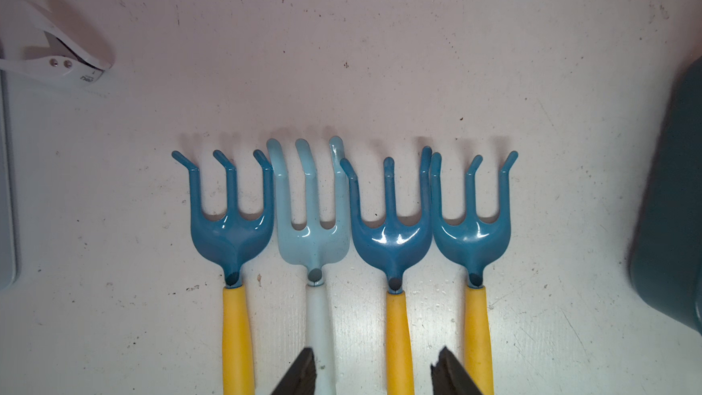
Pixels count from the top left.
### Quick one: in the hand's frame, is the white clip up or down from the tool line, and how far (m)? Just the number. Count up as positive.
+0.086

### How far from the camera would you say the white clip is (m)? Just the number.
0.202

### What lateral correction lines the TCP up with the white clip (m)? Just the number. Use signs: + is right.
-0.231

